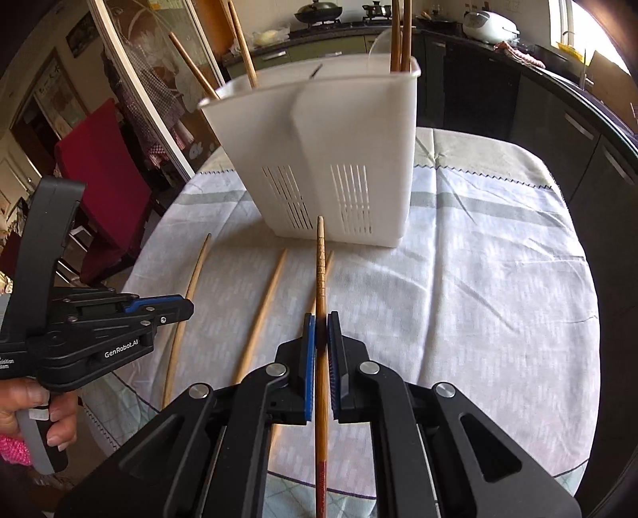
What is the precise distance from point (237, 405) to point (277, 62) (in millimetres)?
1664

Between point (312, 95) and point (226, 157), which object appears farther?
point (226, 157)

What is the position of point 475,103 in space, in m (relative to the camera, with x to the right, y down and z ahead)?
(0.766, -0.772, 0.811)

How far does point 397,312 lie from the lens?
18.9 cm

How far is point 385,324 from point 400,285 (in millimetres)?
37

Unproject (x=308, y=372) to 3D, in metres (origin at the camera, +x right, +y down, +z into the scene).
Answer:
(-0.003, 0.039, 0.082)

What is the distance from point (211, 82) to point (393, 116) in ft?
4.717

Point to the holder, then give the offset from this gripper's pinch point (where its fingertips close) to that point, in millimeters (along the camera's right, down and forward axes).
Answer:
(319, 159), offset (1, -104, 23)

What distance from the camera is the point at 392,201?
167mm

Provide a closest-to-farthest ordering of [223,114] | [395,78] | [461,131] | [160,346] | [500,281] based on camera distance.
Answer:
[395,78]
[223,114]
[500,281]
[160,346]
[461,131]

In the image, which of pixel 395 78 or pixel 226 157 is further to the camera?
pixel 226 157

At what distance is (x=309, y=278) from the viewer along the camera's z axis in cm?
22.4

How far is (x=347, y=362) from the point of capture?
0.284ft

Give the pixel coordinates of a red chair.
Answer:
[100, 159]

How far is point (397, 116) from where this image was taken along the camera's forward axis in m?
0.109

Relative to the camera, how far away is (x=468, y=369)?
0.150 meters

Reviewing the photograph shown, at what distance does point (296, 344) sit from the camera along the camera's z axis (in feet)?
0.325

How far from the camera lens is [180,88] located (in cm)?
72.9

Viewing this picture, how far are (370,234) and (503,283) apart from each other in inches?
5.31
